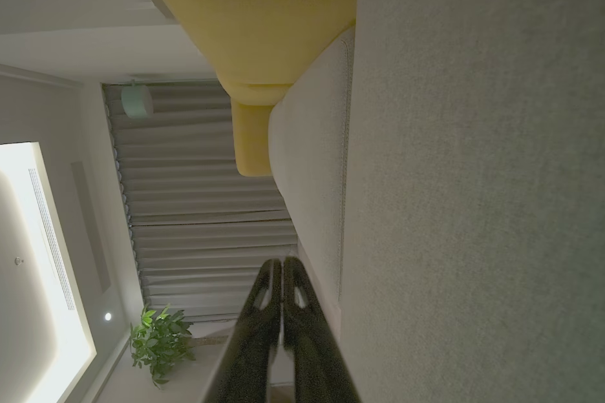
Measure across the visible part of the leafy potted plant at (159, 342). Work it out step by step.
True size ≈ 69.6 cm
Edges: (133, 364), (186, 321)
Size in the image = √((186 − 133)² + (364 − 321)²) = 68 px
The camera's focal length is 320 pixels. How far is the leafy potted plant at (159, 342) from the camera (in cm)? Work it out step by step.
Depth = focal length × true size / size in the image = 320 × 69.6 / 68 = 327.5 cm
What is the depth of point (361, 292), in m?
0.328
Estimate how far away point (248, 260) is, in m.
4.076
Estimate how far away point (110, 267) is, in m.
3.857
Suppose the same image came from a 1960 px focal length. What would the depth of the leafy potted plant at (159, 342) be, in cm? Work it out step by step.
Depth = focal length × true size / size in the image = 1960 × 69.6 / 68 = 2006.1 cm
